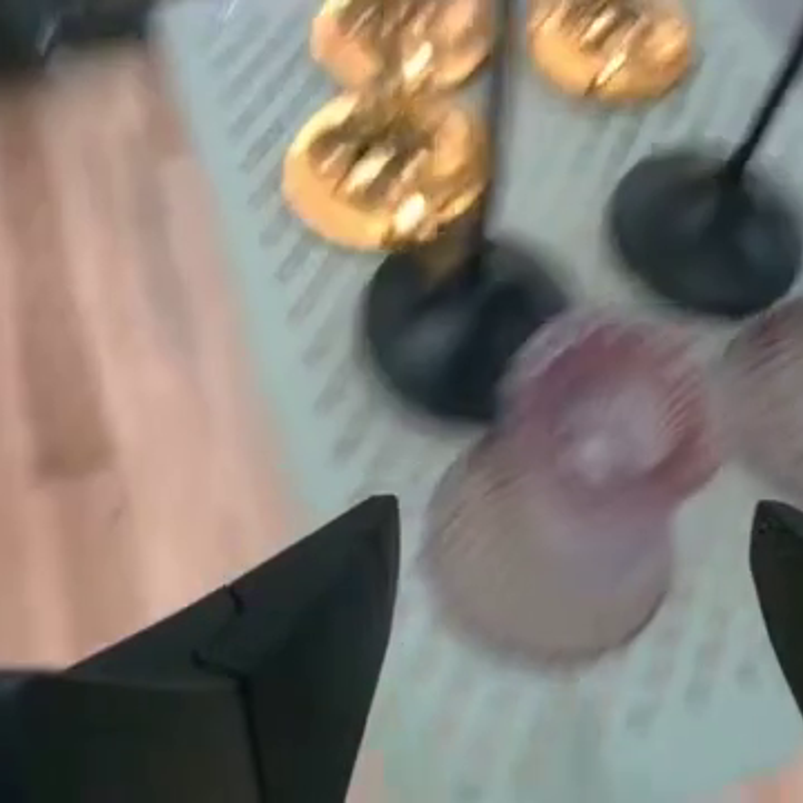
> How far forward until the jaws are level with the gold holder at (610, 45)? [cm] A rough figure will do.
20 cm
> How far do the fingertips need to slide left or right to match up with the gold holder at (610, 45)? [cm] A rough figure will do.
Right 3 cm
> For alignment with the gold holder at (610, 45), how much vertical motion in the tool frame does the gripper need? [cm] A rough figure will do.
Up 9 cm
